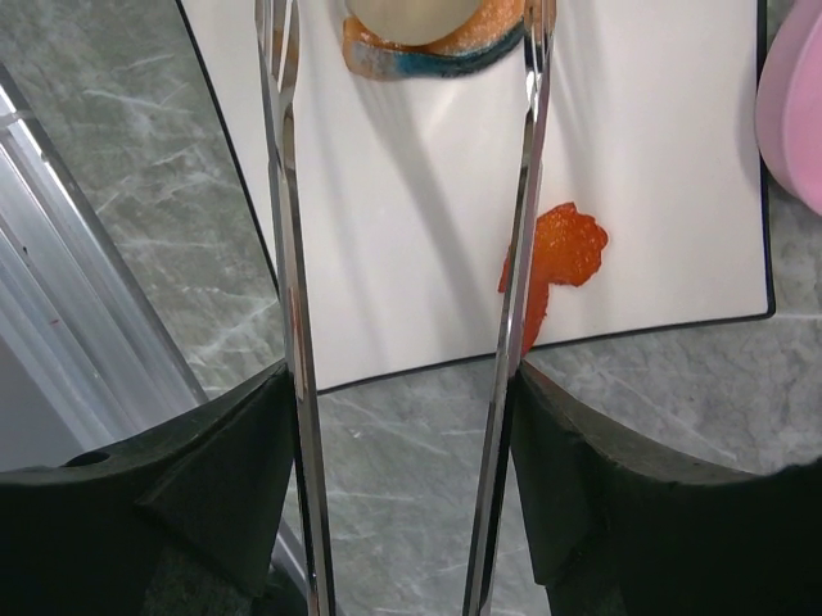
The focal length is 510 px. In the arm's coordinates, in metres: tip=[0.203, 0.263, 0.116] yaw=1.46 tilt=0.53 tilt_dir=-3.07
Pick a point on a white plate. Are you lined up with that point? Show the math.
White plate: at (409, 163)
Going straight down, the gripper lands at: (432, 275)
Offset right in the image ~ -0.010 m
Offset up in the image ~ 0.050 m
Image right, in the arm's axes = (cos(yaw), sin(yaw)) = (cos(1.46), sin(1.46)) = (0.111, 0.994)
Image up, in the arm's axes = (-sin(yaw), cos(yaw)) = (-0.994, 0.111)
Move = offset right * image right + offset up * image up = -0.010 * (0.111, 0.994) + 0.050 * (-0.994, 0.111) = (-0.051, -0.004) m
Goal = tip + move = (0.203, 0.263) + (-0.051, -0.004) = (0.152, 0.259) m
Distance to move = sqrt((-0.051)**2 + (-0.004)**2) = 0.051 m
Lined up (within 0.02 m)? 0.051 >= 0.02, so no
